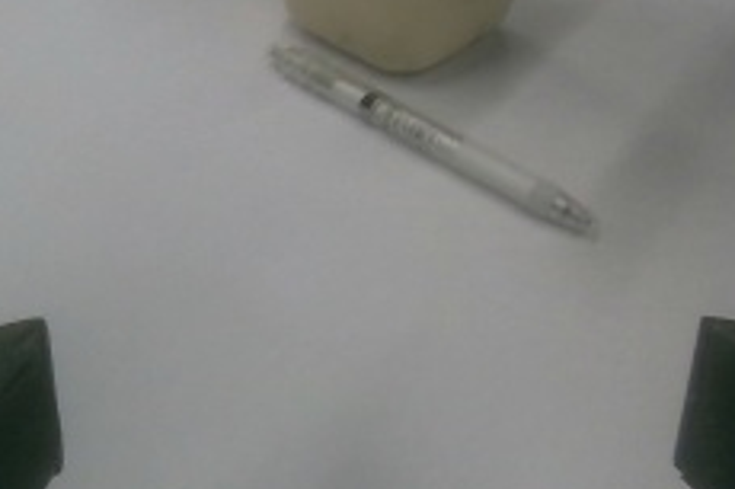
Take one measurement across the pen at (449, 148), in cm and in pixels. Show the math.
Real span ~ 14.6 cm
Edge pixels: (271, 51), (597, 229)
Apparent span = sqrt((597 - 271)**2 + (229 - 51)**2) = 371 px
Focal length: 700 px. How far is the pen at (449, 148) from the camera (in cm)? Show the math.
Distance from the camera = focal length * real span / apparent span = 700 * 14.6 / 371 = 27.5 cm
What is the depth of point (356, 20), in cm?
27.2
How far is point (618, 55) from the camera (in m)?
0.299
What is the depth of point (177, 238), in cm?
22.8
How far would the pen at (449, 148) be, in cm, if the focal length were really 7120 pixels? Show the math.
Distance from the camera = focal length * real span / apparent span = 7120 * 14.6 / 371 = 280.2 cm
